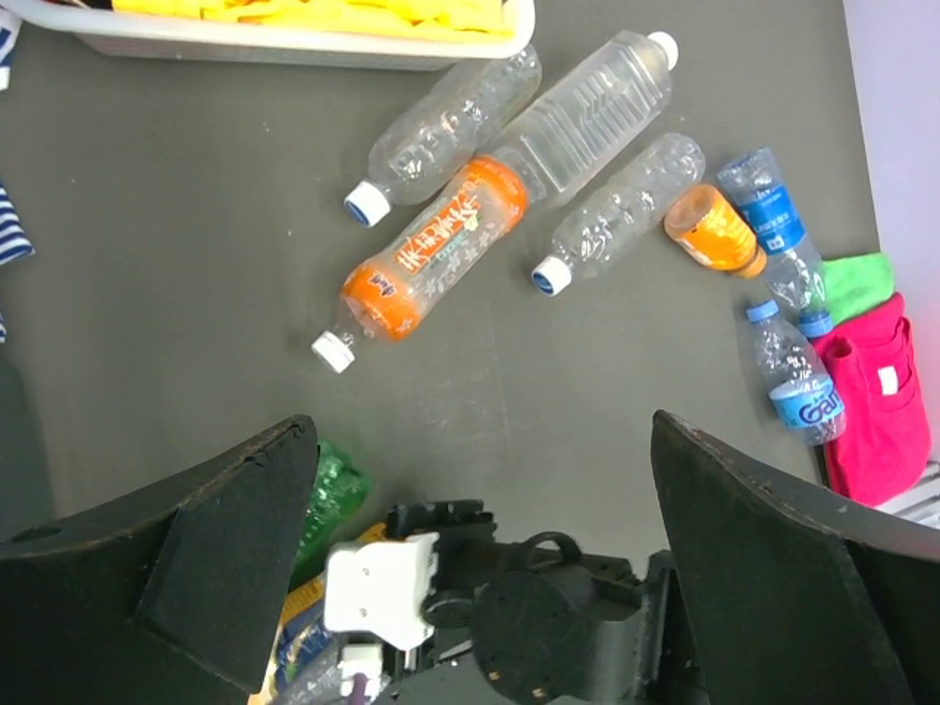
(1) If the orange bottle near (702,221) were pulled directly toward the green bottle near (341,488), would it move to the right or left in the image?
Solution: left
(2) A point one quarter of the way from the green bottle near (341,488) toward the orange bottle near (702,221) lies on which side of the green bottle near (341,488), right or left?
Solution: right
